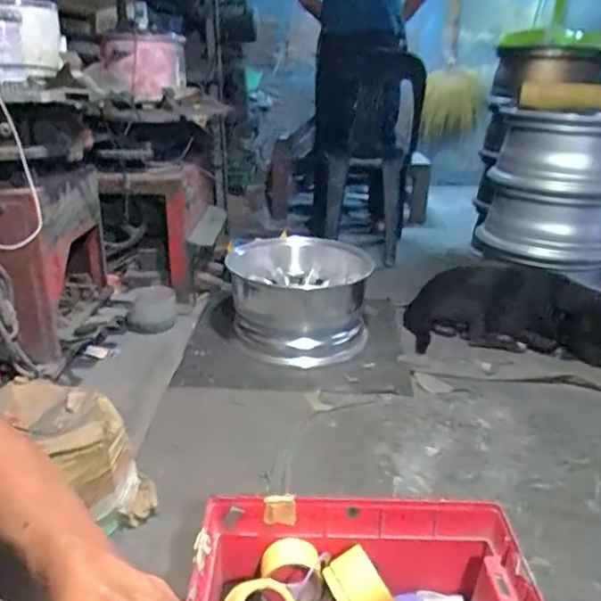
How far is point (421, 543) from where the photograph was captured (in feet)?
2.79

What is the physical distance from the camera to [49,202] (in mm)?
1313

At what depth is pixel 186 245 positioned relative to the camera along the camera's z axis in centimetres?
192.4

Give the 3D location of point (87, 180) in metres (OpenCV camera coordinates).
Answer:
(-0.570, -0.321, 1.558)

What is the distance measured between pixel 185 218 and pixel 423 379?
95.3 centimetres

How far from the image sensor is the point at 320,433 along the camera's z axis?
1.31m

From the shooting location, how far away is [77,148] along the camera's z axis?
127.5 centimetres

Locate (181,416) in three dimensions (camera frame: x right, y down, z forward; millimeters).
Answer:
(-275, 269, 1346)

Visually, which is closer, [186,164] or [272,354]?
[272,354]

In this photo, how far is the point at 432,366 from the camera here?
157.5 cm

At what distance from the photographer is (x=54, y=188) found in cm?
130.8

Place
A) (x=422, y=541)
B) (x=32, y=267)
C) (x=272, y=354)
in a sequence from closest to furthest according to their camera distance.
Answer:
(x=422, y=541), (x=32, y=267), (x=272, y=354)

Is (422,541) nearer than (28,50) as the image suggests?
Yes

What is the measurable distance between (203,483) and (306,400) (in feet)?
1.25

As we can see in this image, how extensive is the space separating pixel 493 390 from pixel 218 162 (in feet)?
5.67

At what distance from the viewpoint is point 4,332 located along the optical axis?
1.07 metres

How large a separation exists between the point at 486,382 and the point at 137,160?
122.8 cm

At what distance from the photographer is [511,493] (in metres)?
1.10

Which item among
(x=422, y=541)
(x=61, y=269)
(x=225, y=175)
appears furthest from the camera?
(x=225, y=175)

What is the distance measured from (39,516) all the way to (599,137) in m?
1.70

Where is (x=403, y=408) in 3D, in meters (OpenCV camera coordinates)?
(0.244, 0.257, 1.380)

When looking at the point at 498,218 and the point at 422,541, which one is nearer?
the point at 422,541

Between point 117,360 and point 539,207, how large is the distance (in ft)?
4.38
